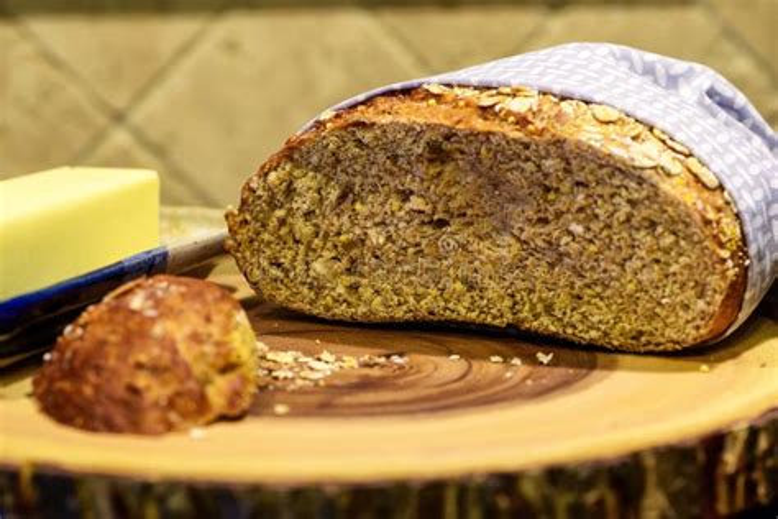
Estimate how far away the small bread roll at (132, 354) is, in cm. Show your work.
Endpoints: (36, 371), (258, 371)
Actual size ~ 5.8 cm
Size in pixels = 258 - 36 = 222 px
Focal length ~ 2240 px
Distance = focal length * actual size / size in pixels = 2240 * 5.8 / 222 = 58.5 cm
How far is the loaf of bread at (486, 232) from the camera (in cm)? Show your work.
Endpoints: (229, 212), (747, 268)
Actual size ~ 15.7 cm
Size in pixels = sqrt((747 - 229)**2 + (268 - 212)**2) = 521 px
Distance = focal length * actual size / size in pixels = 2240 * 15.7 / 521 = 67.5 cm
